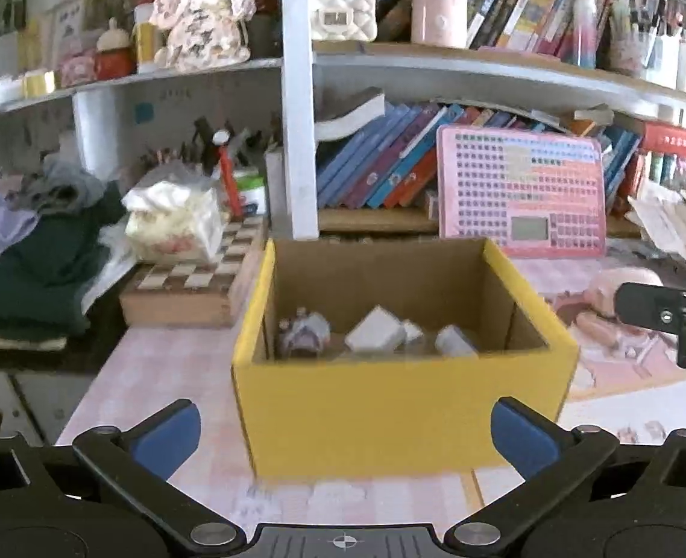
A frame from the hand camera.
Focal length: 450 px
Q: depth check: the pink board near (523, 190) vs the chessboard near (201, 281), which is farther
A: the pink board
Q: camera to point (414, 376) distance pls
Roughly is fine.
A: about 280 mm
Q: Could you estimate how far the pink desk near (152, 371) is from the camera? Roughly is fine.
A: about 448 mm
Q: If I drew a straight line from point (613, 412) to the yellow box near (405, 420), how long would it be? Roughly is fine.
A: about 243 mm
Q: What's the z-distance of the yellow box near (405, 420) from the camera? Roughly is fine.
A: about 297 mm
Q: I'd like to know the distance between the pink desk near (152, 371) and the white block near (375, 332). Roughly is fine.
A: about 241 mm
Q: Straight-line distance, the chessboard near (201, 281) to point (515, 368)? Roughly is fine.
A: about 382 mm
